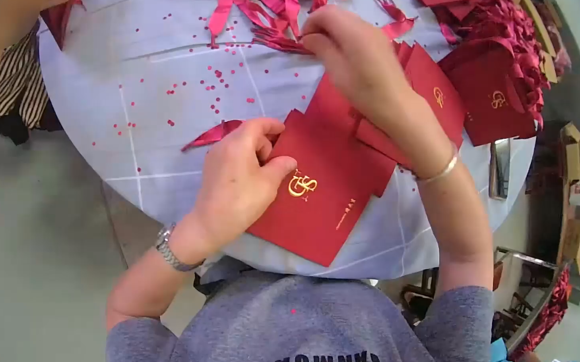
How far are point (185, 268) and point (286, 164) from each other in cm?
14.4

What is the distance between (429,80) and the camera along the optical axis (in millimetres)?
281

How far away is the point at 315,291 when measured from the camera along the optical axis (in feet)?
0.95

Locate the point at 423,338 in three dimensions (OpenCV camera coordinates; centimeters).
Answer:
(15.0, 16.6, 19.2)

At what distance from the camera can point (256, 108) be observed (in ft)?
0.92

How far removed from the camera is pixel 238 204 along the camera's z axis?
201 mm

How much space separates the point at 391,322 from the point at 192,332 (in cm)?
22.4

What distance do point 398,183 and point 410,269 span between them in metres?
0.14

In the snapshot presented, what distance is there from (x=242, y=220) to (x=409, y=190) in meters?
0.24

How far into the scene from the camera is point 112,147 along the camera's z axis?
0.804 ft

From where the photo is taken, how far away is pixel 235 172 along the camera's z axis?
0.647 ft

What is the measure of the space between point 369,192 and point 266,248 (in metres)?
0.15

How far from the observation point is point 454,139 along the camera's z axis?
294mm

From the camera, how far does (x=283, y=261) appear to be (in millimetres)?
285

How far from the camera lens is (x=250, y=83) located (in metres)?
0.28

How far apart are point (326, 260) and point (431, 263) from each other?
19.7 cm

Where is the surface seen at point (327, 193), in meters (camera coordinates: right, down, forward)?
(0.044, 0.015, 0.283)

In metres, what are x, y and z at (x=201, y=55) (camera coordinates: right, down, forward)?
(-0.107, -0.160, 0.262)
